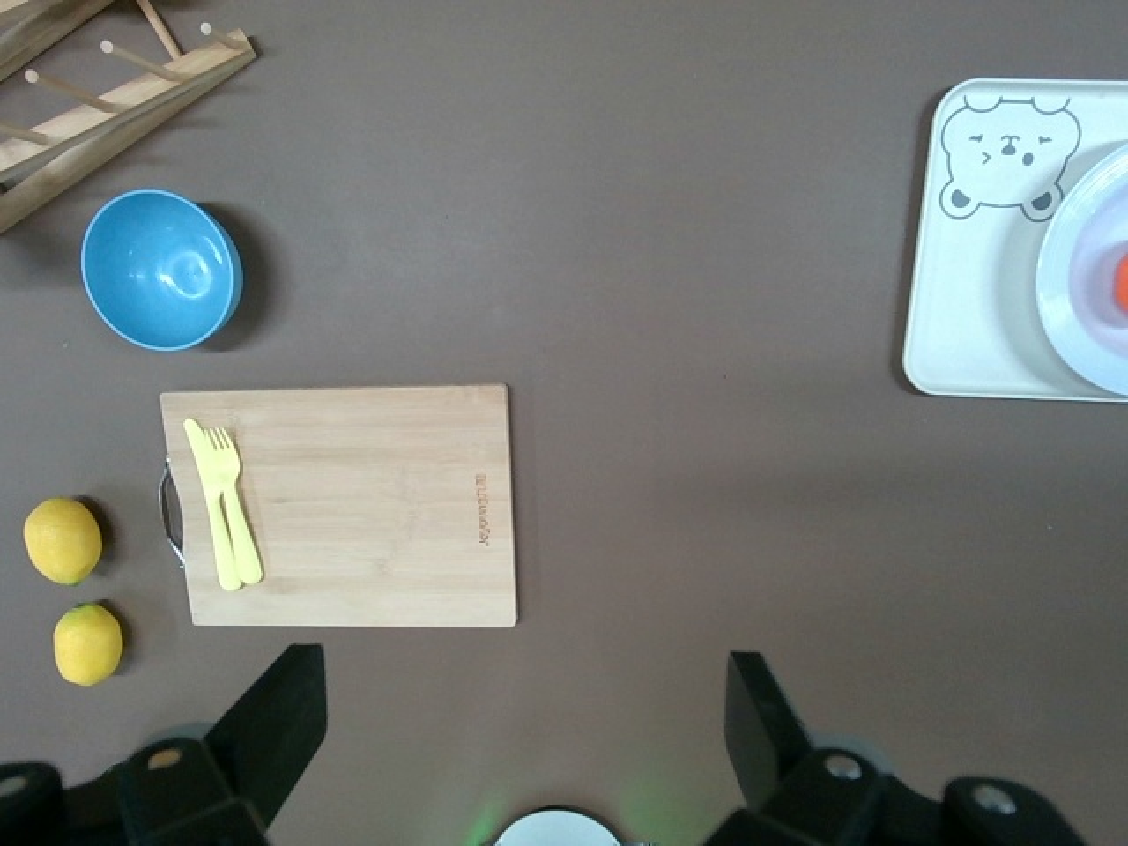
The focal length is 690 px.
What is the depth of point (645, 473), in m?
0.65
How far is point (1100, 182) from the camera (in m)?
0.56
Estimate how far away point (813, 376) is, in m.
0.62
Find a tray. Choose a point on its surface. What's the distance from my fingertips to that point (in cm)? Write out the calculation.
Where the fingertips would meet: pixel (526, 688), depth ≈ 16.4 cm
Tray: pixel (987, 231), depth ≈ 58.9 cm
Forward = object depth - fingertip depth = 58.9 - 16.4 = 42.5 cm
Right of the fingertips ≈ 37.4 cm
Down from the fingertips ≈ -23.5 cm
Total distance = √(forward² + right² + down²) = √(42.5² + 37.4² + (-23.5)²) = 61.3 cm
